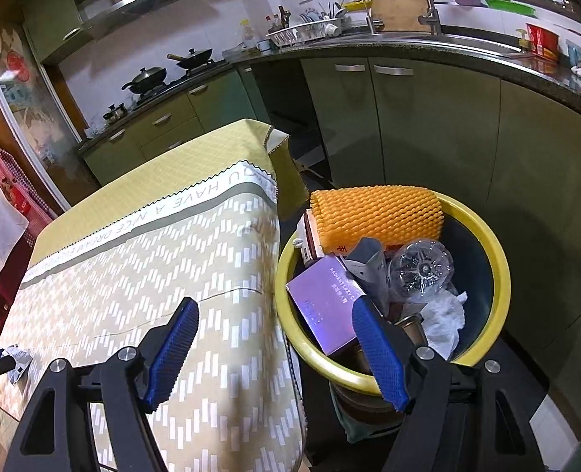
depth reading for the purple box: 20.8 cm
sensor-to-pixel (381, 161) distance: 85.4 cm
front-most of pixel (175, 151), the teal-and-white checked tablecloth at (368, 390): no teal-and-white checked tablecloth visible
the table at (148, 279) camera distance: 23.2 cm
